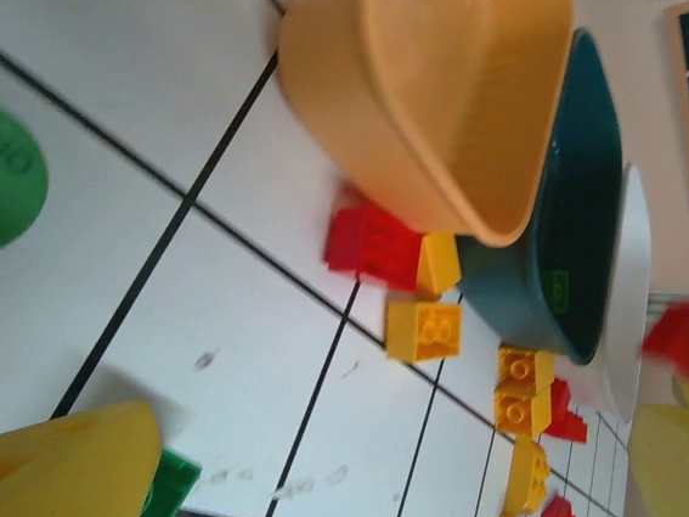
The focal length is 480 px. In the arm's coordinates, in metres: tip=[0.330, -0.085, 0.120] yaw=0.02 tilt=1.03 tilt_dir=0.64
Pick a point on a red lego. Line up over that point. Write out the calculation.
Red lego: pixel (371, 245)
Where the gripper would land: (124, 365)
Error right in the picture: about 0.101 m
Error up in the picture: about 0.045 m
Picture right, in the arm's axes = (cos(yaw), sin(yaw)) = (cos(0.02), sin(0.02)) = (1.000, 0.020)
Picture up, in the arm's axes = (-sin(yaw), cos(yaw)) = (-0.020, 1.000)
Move = error right * picture right + error up * picture up = 0.101 * (1.000, 0.020) + 0.045 * (-0.020, 1.000) = (0.100, 0.047) m
Goal = tip + move = (0.330, -0.085) + (0.100, 0.047) = (0.430, -0.038) m
Distance to move = sqrt(0.100^2 + 0.047^2) = 0.110 m
Lined up already (within 0.02 m)? 0.110 >= 0.02, so no
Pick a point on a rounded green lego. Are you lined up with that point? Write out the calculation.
Rounded green lego: pixel (22, 166)
Where the gripper would land: (124, 365)
Error right in the picture: about -0.040 m
Error up in the picture: about 0.055 m
Picture right, in the arm's axes = (cos(yaw), sin(yaw)) = (cos(0.02), sin(0.02)) = (1.000, 0.020)
Picture up, in the arm's axes = (-sin(yaw), cos(yaw)) = (-0.020, 1.000)
Move = error right * picture right + error up * picture up = -0.040 * (1.000, 0.020) + 0.055 * (-0.020, 1.000) = (-0.041, 0.054) m
Goal = tip + move = (0.330, -0.085) + (-0.041, 0.054) = (0.289, -0.031) m
Distance to move = sqrt((-0.041)^2 + 0.054^2) = 0.068 m
Lined up (within 0.02 m)? 0.068 >= 0.02, so no
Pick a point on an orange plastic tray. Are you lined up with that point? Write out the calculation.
Orange plastic tray: pixel (422, 65)
Where the gripper would land: (124, 365)
Error right in the picture: about 0.170 m
Error up in the picture: about 0.163 m
Picture right, in the arm's axes = (cos(yaw), sin(yaw)) = (cos(0.02), sin(0.02)) = (1.000, 0.020)
Picture up, in the arm's axes = (-sin(yaw), cos(yaw)) = (-0.020, 1.000)
Move = error right * picture right + error up * picture up = 0.170 * (1.000, 0.020) + 0.163 * (-0.020, 1.000) = (0.167, 0.166) m
Goal = tip + move = (0.330, -0.085) + (0.167, 0.166) = (0.497, 0.081) m
Distance to move = sqrt(0.167^2 + 0.166^2) = 0.235 m
Lined up (within 0.02 m)? 0.235 >= 0.02, so no
